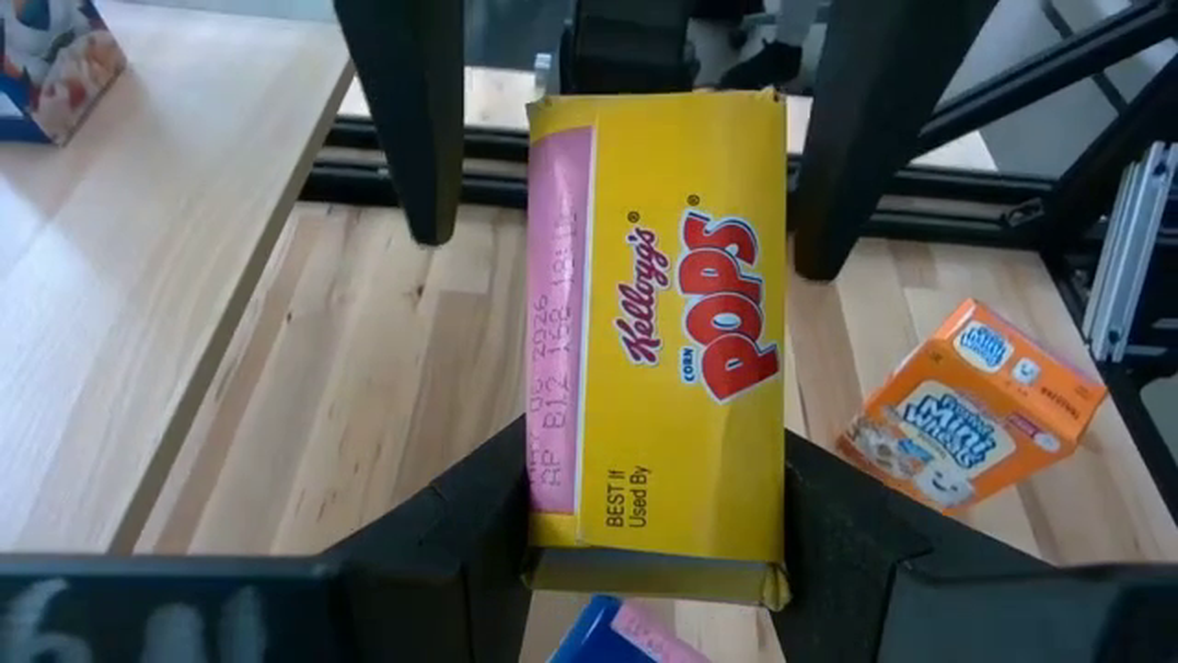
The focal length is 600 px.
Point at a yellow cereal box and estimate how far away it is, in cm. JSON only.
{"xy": [656, 166], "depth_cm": 8.1}
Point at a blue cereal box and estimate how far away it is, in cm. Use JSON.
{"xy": [59, 46], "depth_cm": 27.3}
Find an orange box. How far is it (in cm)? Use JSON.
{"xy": [980, 413], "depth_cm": 28.9}
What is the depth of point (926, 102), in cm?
8.1
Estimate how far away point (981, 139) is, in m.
0.577
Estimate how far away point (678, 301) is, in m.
0.077
